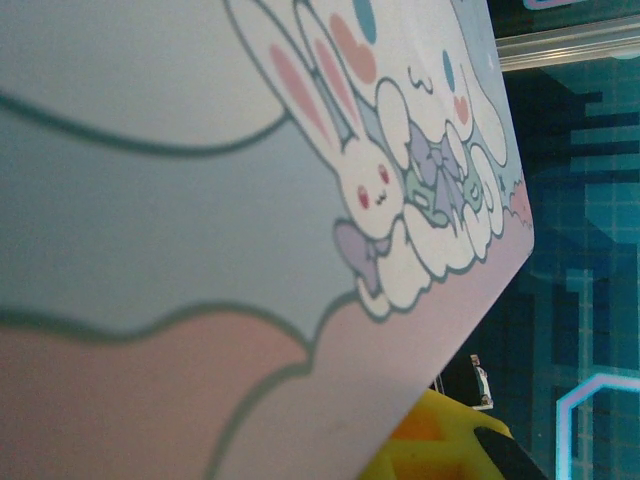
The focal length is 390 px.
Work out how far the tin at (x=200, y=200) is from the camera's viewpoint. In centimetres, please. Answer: From where the picture was taken, the tin at (x=200, y=200) is about 4.1cm away.
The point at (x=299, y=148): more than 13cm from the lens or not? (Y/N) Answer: N
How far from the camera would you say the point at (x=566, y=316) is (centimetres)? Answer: Along the camera's viewing axis, the point at (x=566, y=316) is 56.8cm out.
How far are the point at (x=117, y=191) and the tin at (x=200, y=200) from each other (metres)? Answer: The distance separating the point at (x=117, y=191) and the tin at (x=200, y=200) is roughly 0.008m.
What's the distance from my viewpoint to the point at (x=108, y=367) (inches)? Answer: The point at (x=108, y=367) sits 1.3in from the camera.
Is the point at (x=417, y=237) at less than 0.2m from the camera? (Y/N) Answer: Y
